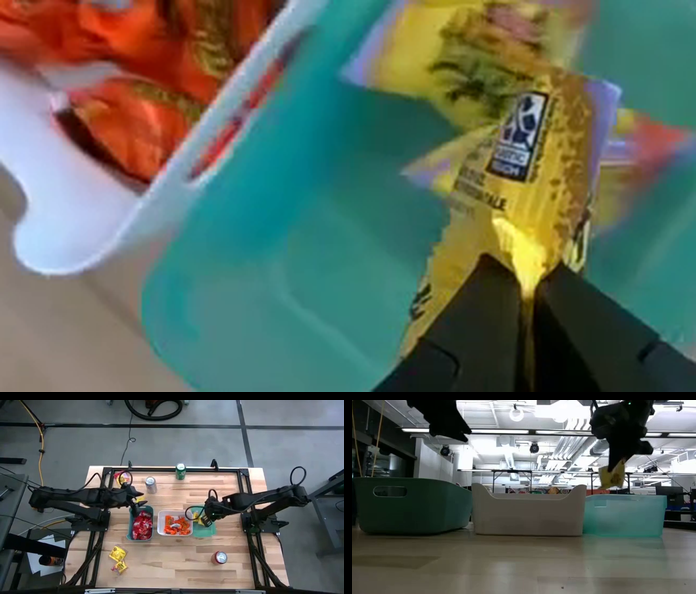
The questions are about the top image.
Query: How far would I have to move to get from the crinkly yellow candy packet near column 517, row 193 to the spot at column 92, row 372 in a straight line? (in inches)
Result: 9.4
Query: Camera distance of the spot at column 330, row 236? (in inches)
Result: 9.9
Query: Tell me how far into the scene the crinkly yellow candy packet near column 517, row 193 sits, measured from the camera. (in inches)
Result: 3.9
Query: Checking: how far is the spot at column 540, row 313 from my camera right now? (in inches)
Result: 3.3
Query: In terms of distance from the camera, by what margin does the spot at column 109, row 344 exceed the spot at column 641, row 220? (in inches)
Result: 2.9
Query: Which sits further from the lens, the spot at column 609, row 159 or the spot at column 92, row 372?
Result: spot at column 92, row 372
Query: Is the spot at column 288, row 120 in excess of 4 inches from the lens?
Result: yes
